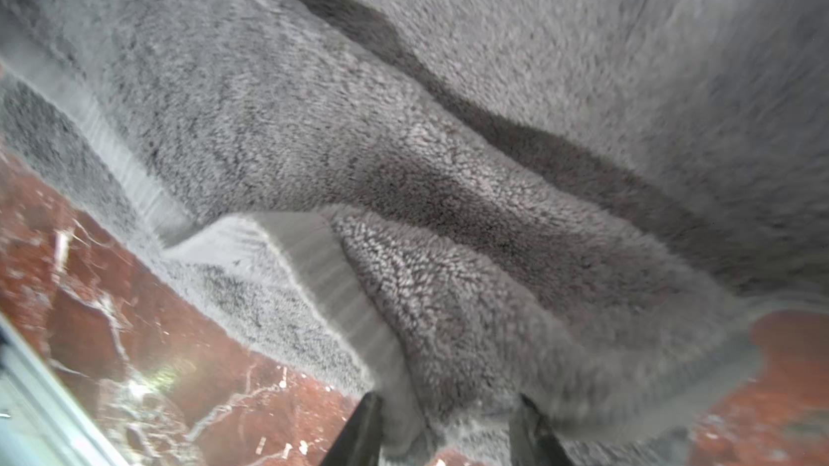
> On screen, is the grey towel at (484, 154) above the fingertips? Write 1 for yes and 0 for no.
1.
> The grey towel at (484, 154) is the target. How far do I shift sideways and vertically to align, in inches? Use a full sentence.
To center the grey towel at (484, 154) on the tool axis, the gripper moves 0.6 inches to the right and 2.1 inches up.
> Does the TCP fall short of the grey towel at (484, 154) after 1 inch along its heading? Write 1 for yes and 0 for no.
1
